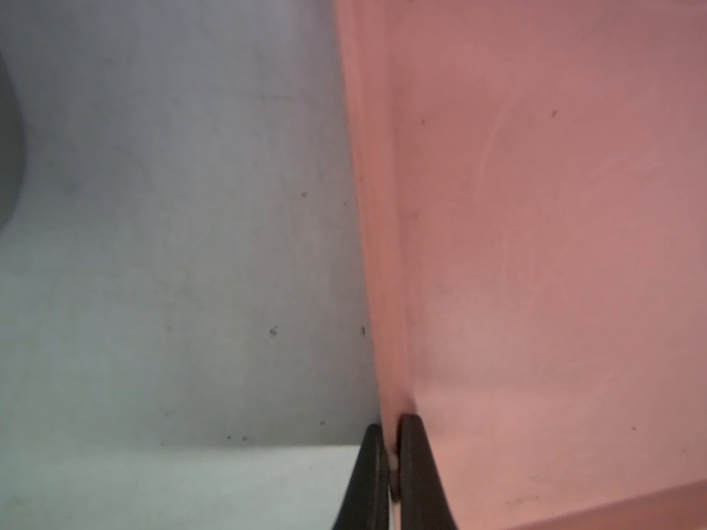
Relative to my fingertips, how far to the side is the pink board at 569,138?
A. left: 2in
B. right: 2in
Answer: B
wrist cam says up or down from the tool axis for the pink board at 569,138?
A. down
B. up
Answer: B
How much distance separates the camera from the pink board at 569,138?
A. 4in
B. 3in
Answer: B
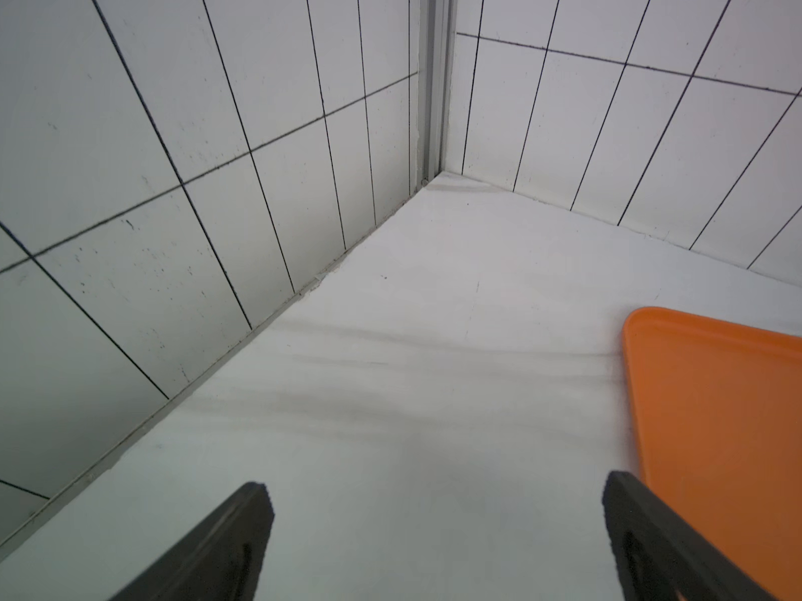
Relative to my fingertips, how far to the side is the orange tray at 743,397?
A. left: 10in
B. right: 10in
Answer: B
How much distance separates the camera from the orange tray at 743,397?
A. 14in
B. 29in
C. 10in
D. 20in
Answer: C
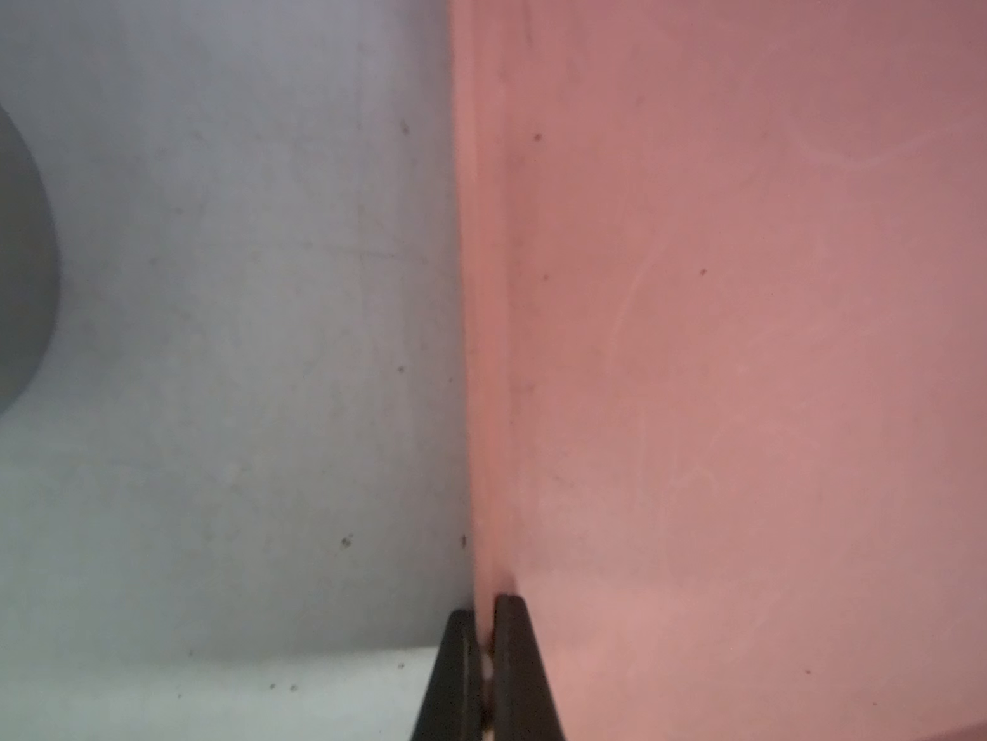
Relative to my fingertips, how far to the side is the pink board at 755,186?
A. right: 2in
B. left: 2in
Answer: A
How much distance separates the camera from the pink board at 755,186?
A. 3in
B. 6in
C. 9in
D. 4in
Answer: A
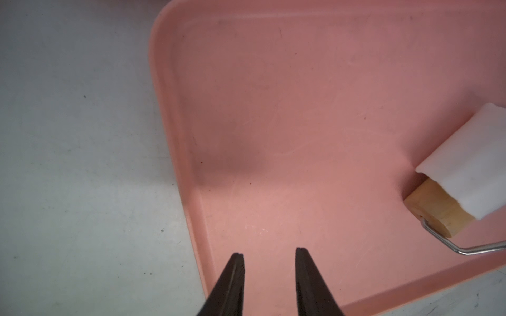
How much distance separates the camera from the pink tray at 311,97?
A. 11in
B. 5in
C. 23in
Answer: B
